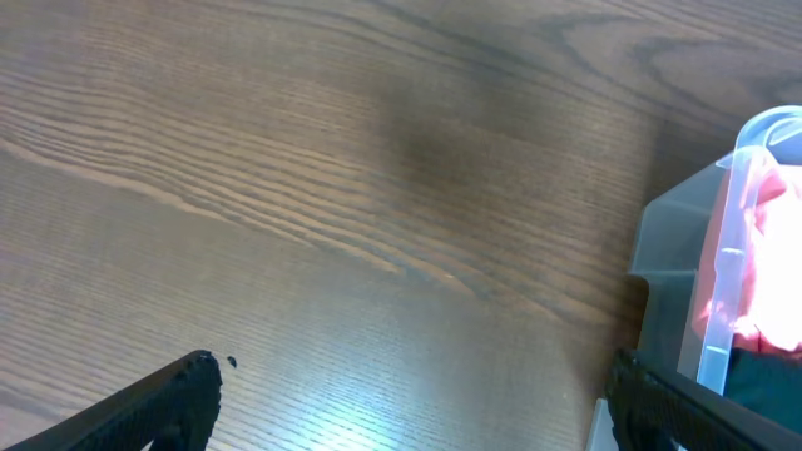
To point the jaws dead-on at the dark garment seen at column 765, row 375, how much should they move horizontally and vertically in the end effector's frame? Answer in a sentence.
To center the dark garment seen at column 765, row 375 on the tool axis, the gripper moves 6.9 in right and 3.0 in down.
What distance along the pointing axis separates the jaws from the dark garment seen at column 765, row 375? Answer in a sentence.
Along the tool axis, the dark garment seen at column 765, row 375 sits beyond the tool tip by 2.8 in.
